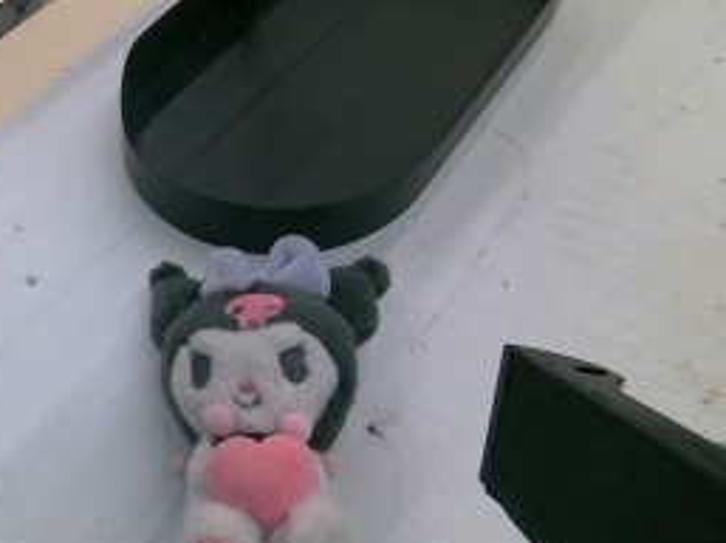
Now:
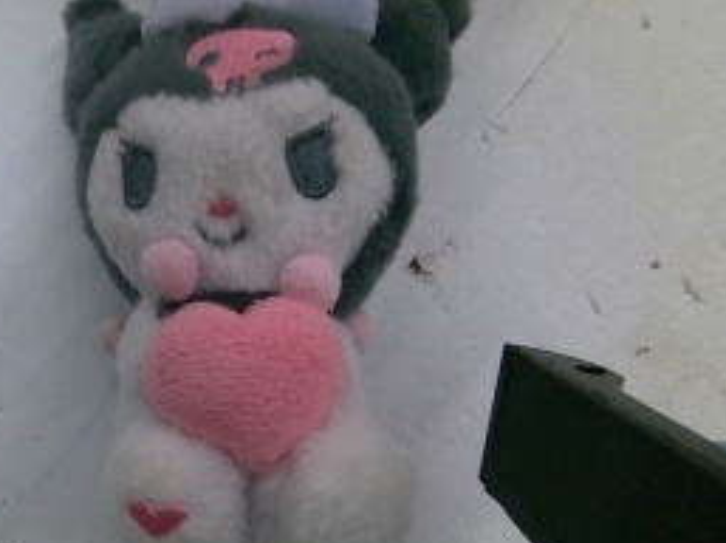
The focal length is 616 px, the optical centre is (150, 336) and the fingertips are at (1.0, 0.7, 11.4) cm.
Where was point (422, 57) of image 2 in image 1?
[359, 307]
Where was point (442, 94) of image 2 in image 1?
[374, 327]
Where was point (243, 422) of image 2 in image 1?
[260, 495]
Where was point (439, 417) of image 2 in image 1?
[392, 527]
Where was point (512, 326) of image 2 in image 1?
[437, 468]
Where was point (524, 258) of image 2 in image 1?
[441, 425]
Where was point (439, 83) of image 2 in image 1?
[370, 321]
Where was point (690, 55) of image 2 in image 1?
[534, 303]
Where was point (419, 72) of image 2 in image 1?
[358, 315]
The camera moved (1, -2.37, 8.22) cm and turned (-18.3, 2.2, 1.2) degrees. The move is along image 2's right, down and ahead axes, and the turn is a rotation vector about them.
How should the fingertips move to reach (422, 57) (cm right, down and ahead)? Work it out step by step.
Match in image 1: (359, 307)
Lens distortion: small
Without the rotation = (359, 307) rotated by (18.3, -2.2, -1.2) degrees = (344, 97)
Shift in x = 344 - 422 = -78 px
Pixels from centre = 344 - 150 = 194 px
Depth = (focal length × move right - pixels from centre × move ahead) / shift = (616 × 1 - 194 × 8.22) / (-78) = (616 - 1594.68) / (-78) = -978.68 / (-78) = 12.5 cm
Right of the camera = (x - centre x) × depth / focal length = (422 - 150) × 12.5 / 616 = 5.5 cm
Down from the camera = (y - centre y) × depth / focal length = (57 - 336) × 12.5 / 616 = -5.7 cm
Offset = (right, down, depth) - fingertips = (5.5, -5.7, 12.5) - (1.0, 0.7, 11.4) = (4.5, -6.4, 1.1) cm
Is that point where the fingertips would close? no
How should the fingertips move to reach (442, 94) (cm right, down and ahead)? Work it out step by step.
Match in image 1: (374, 327)
Lens distortion: small
Without the rotation = (374, 327) rotated by (18.3, -2.2, -1.2) degrees = (357, 119)
Shift in x = 357 - 442 = -85 px
Pixels from centre = 357 - 150 = 207 px
Depth = (focal length × move right - pixels from centre × move ahead) / shift = (616 × 1 - 207 × 8.22) / (-85) = (616 - 1701.54) / (-85) = -1085.54 / (-85) = 12.8 cm
Right of the camera = (x - centre x) × depth / focal length = (442 - 150) × 12.8 / 616 = 6.1 cm
Down from the camera = (y - centre y) × depth / focal length = (94 - 336) × 12.8 / 616 = -5.0 cm
Offset = (right, down, depth) - fingertips = (6.1, -5.0, 12.8) - (1.0, 0.7, 11.4) = (5.1, -5.7, 1.4) cm
Is that point where the fingertips would close? no
